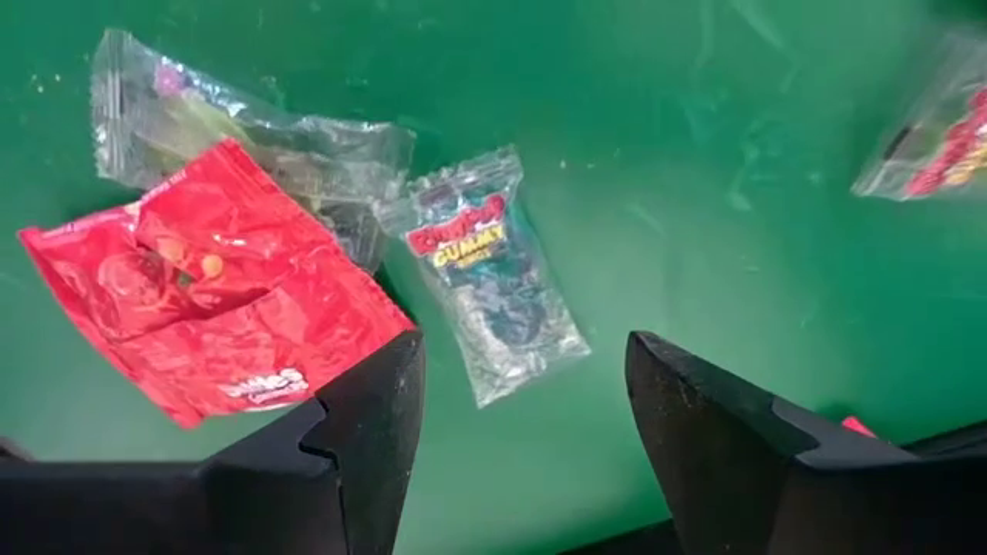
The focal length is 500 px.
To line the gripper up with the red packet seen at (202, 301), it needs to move nine centimetres left.
